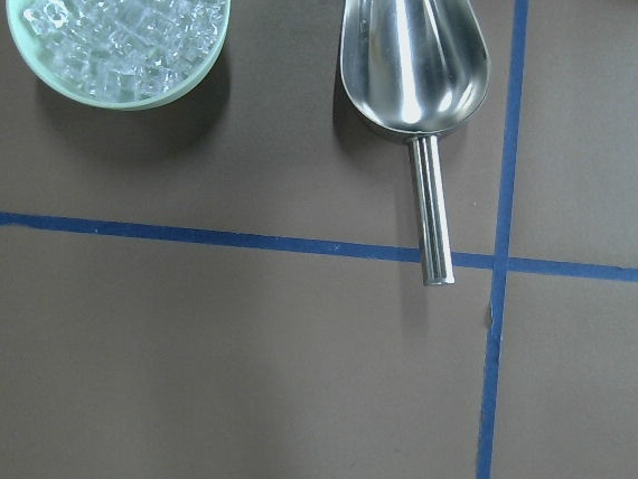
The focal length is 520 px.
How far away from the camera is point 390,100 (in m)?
0.35

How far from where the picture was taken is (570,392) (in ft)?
1.22

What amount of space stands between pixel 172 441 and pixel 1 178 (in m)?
0.22

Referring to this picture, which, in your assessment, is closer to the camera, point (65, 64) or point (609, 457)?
point (65, 64)

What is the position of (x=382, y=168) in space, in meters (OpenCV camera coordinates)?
(0.046, -0.051, 0.372)

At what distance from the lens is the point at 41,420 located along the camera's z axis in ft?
1.18

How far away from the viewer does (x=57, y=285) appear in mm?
363

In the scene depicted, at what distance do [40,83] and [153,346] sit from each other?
20.3cm

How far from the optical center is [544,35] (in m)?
0.38

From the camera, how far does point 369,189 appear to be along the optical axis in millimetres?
371

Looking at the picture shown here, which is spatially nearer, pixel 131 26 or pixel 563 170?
pixel 131 26

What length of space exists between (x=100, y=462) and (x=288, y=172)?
0.24 meters

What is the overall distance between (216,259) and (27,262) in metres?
0.13

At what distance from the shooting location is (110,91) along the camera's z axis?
329mm

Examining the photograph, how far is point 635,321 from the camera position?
37.4 centimetres

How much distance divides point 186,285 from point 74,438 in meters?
0.13

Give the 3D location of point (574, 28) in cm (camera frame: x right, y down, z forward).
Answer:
(18.9, -15.6, 38.0)

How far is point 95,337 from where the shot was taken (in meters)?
0.36

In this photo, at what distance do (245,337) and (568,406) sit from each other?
23.6 centimetres

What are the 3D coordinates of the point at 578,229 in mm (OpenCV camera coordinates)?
(188, -7, 375)

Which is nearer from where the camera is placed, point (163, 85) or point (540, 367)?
point (163, 85)
